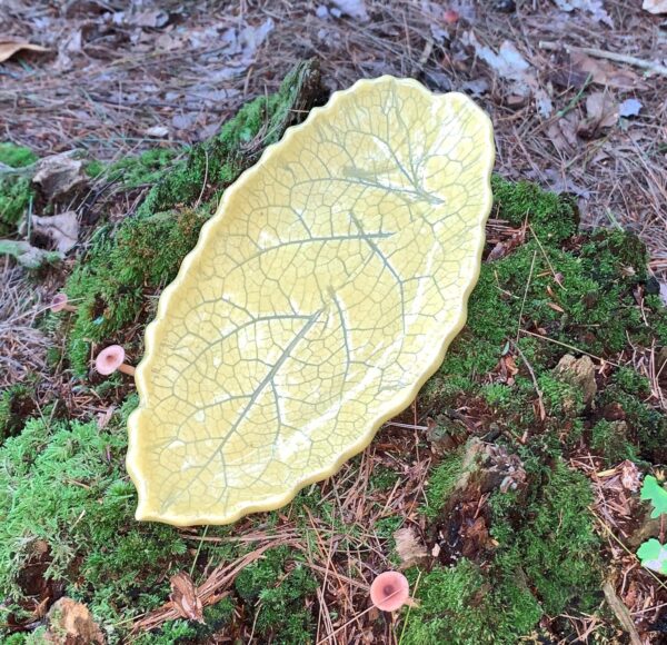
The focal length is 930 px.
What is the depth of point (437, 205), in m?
0.41
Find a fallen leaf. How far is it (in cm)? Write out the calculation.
Position in the image: (514, 72)
Edges: (469, 31), (551, 111)
Size in the image = √((551 − 469)² + (111 − 31)²) = 115 px
Physical size ≈ 7.3 cm
Distance from the camera = focal length × physical size / size in the image = 930 × 7.3 / 115 = 59.0 cm
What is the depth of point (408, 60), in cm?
58.7
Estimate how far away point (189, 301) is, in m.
0.39
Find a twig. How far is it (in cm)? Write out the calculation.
Position in the image: (569, 347)
Edges: (519, 329), (619, 365)
Size in the image = √((619 − 519)² + (365 − 329)²) = 106 px
Physical size ≈ 4.8 cm
Distance from the camera = focal length × physical size / size in the image = 930 × 4.8 / 106 = 42.1 cm
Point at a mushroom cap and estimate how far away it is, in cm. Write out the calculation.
Position in the image: (389, 591)
Edges: (374, 604), (405, 577)
Size in the image = √((405 − 374)² + (604 − 577)²) = 41 px
Physical size ≈ 1.6 cm
Distance from the camera = focal length × physical size / size in the image = 930 × 1.6 / 41 = 36.3 cm
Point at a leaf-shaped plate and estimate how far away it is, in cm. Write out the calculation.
Position in the image: (310, 304)
Edges: (160, 521), (457, 93)
Size in the image = √((457 − 160)² + (521 − 93)²) = 521 px
Physical size ≈ 22.2 cm
Distance from the camera = focal length × physical size / size in the image = 930 × 22.2 / 521 = 39.6 cm
